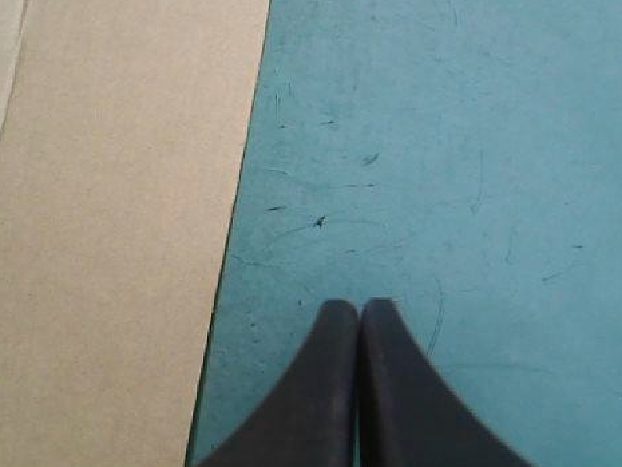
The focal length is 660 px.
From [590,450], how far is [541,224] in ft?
0.28

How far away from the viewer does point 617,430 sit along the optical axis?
24.7 cm

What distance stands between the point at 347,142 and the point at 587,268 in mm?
106

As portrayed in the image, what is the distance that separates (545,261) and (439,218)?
1.73 inches

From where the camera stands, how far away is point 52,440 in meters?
0.25

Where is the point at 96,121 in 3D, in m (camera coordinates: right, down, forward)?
(-0.086, -0.046, 0.270)

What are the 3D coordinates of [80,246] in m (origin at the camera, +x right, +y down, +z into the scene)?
(-0.088, 0.005, 0.262)

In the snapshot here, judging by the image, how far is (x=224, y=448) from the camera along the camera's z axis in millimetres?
77

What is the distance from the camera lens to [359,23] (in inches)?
10.76

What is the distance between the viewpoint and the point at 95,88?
0.893ft

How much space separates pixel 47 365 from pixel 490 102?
0.20 metres

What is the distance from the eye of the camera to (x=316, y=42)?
0.27m

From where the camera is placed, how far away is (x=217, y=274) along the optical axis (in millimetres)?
259

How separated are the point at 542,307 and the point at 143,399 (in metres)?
0.15

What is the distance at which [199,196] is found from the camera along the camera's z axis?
0.26m

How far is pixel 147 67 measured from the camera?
0.894 ft

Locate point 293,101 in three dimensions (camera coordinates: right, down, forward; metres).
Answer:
(-0.007, -0.055, 0.270)

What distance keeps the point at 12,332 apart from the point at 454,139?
0.18 m
